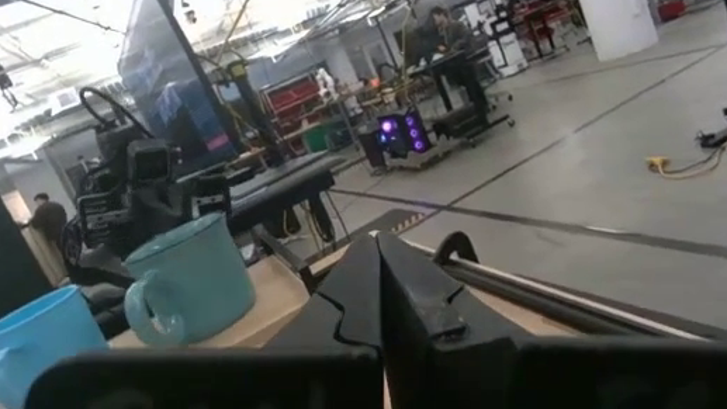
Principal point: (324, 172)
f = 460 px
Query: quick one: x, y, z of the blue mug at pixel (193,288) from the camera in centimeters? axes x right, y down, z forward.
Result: (-12.0, 10.7, 41.4)
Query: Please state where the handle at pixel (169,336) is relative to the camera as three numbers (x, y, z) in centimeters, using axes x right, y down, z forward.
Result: (-14.0, 14.9, 40.9)
